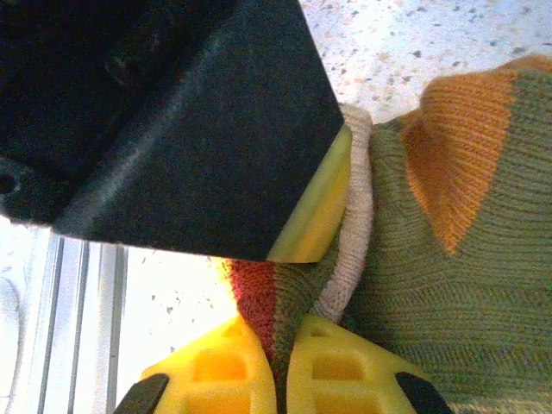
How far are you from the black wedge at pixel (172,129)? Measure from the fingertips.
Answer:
approx. 6.7cm
